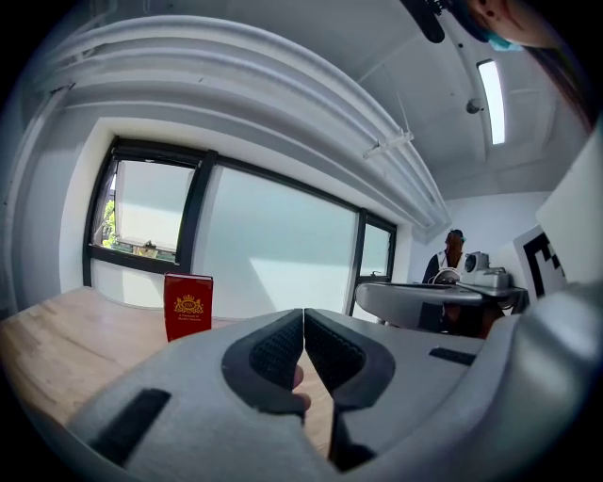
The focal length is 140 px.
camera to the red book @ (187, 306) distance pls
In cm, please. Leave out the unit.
38.6
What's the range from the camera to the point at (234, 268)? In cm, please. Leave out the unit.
105.4
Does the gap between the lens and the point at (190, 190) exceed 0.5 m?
yes
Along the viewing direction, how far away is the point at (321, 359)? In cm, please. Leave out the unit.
7.9
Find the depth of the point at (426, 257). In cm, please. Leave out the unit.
221.1
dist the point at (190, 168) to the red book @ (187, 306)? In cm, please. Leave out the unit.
101.7
